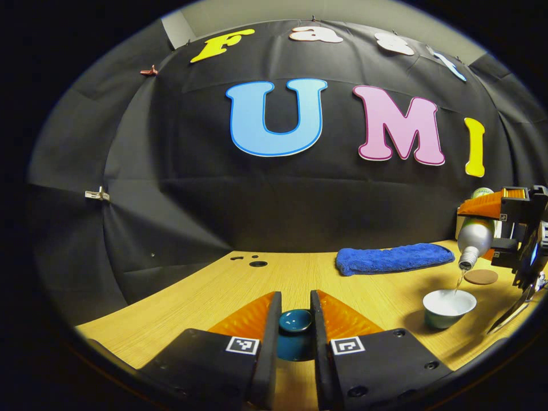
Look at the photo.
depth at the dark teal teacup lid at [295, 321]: 10 centimeters
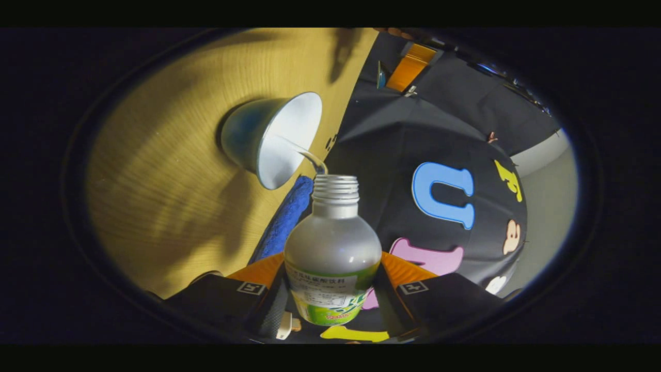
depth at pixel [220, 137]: 9 centimeters
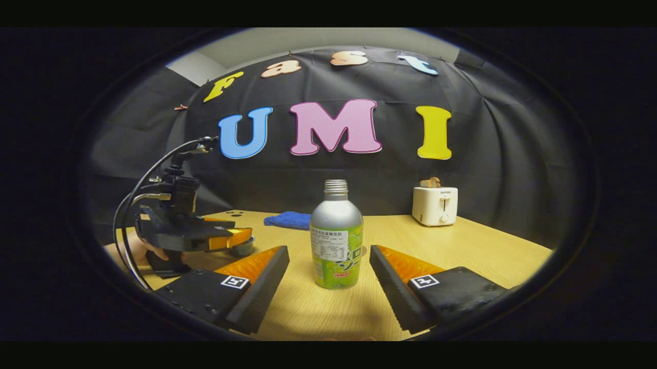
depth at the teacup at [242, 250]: 29 centimeters
